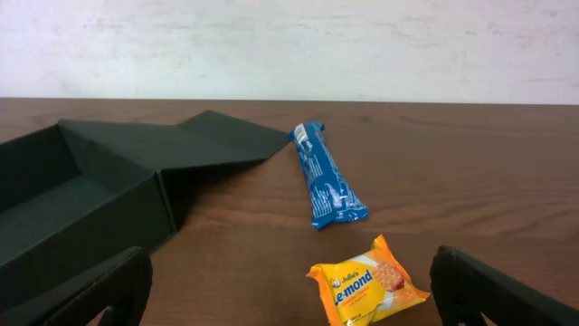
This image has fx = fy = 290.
**Question:** Which of the yellow snack pack and the packet at x=336, y=205 is closer to the fingertips? Tell me briefly.
**Answer:** The yellow snack pack is closer.

